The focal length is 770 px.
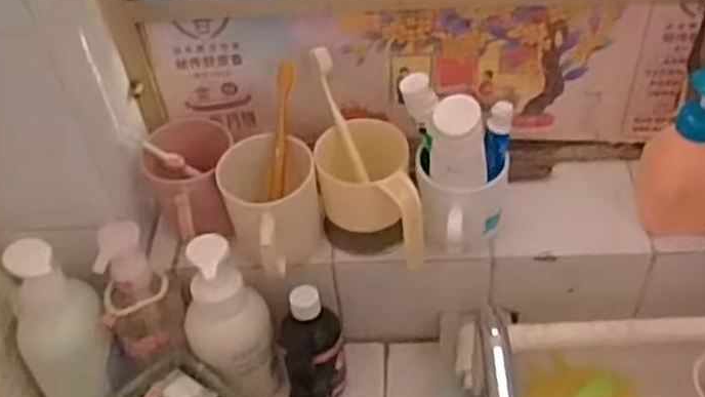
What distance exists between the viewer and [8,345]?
26.96 inches

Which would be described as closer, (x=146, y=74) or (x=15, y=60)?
(x=15, y=60)

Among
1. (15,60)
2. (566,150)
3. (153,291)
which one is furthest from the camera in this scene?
(566,150)

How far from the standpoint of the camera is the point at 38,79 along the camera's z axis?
1.894 feet

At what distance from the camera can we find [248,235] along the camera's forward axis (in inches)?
27.57

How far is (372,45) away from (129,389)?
37.3cm

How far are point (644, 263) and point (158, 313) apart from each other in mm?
449

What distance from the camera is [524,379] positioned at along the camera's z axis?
0.707 meters

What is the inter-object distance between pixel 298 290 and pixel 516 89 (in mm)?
279

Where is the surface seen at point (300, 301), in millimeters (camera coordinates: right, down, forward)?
(-45, 90, 680)

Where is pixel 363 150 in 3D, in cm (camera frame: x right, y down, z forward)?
(1.0, -4.5, 72.6)

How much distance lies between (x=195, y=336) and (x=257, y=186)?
0.149 metres

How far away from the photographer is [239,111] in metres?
0.742

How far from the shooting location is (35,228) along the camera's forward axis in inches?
26.13

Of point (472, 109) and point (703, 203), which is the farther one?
point (703, 203)

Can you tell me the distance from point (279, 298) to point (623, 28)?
1.295 ft

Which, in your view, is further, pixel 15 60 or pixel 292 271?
pixel 292 271

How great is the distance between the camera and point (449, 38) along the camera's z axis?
27.30 inches

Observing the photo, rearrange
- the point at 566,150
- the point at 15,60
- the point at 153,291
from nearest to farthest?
the point at 15,60, the point at 153,291, the point at 566,150

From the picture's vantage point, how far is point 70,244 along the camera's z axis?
666 mm

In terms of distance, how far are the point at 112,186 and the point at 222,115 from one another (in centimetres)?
13.0

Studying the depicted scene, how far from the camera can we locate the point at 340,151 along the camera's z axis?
71.5cm

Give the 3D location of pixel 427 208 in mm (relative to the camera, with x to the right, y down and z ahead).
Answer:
(66, 9, 671)
